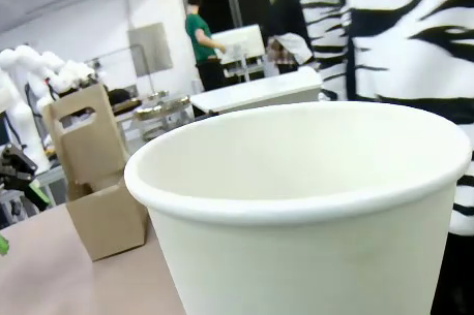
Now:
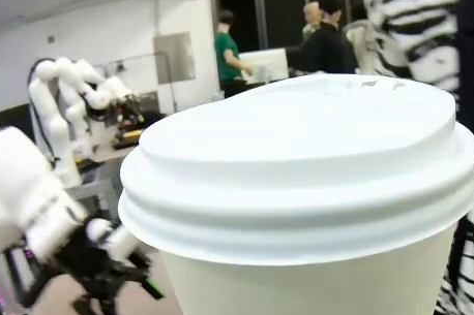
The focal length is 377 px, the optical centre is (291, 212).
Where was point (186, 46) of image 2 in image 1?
[161, 37]
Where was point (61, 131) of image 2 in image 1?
[25, 117]
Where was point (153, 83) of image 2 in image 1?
[131, 76]
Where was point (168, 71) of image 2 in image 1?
[144, 63]
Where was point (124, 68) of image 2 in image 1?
[101, 65]
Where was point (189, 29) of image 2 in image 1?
[162, 19]
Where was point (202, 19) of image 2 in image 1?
[174, 7]
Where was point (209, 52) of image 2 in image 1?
[184, 39]
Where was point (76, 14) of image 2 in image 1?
[47, 18]
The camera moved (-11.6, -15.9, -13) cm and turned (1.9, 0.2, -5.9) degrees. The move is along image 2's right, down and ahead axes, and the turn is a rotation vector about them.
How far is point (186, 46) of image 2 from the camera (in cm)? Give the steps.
Match in image 1: (161, 37)
Lens distortion: too large to triangulate
Estimated depth ≈ 584.7 cm
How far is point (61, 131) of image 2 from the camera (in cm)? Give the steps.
Match in image 1: (25, 117)
Lens distortion: too large to triangulate
Estimated depth ≈ 175.7 cm
